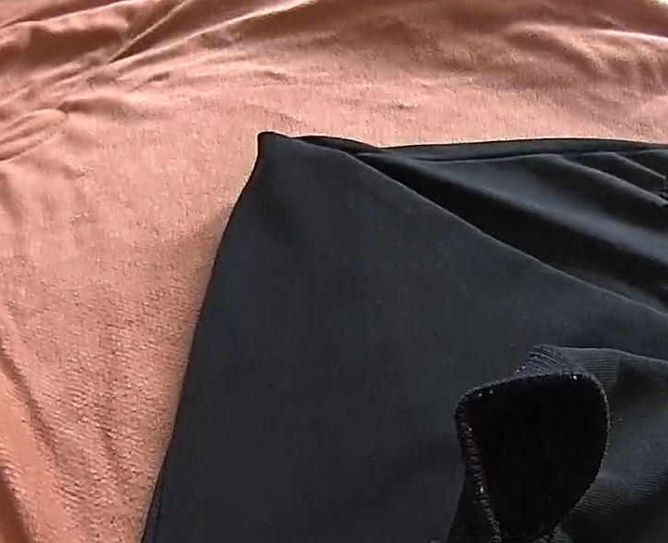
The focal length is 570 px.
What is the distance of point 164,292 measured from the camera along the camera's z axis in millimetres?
221

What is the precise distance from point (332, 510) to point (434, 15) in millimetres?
320

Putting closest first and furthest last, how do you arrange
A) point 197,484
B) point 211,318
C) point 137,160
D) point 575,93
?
point 197,484, point 211,318, point 137,160, point 575,93

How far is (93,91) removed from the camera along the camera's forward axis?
0.333m

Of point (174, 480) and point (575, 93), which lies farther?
point (575, 93)

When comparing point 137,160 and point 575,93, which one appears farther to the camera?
point 575,93

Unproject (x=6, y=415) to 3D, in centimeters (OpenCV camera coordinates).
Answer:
(-12.2, 4.2, 18.0)

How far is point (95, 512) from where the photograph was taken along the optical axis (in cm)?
16.0

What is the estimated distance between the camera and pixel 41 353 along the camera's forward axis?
203 mm

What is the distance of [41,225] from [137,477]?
5.69 inches

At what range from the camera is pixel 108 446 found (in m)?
0.176

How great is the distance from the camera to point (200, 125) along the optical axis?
0.298 m

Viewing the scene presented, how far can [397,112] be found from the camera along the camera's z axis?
1.013 ft

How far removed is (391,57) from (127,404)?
0.258m

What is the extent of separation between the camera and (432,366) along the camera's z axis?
0.184 m

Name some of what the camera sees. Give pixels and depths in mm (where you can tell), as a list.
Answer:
- black T-shirt (467, 283): 208 mm
- orange blanket (2, 135)

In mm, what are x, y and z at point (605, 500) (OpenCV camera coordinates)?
(74, 62, 135)

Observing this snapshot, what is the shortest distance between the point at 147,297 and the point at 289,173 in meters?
0.074
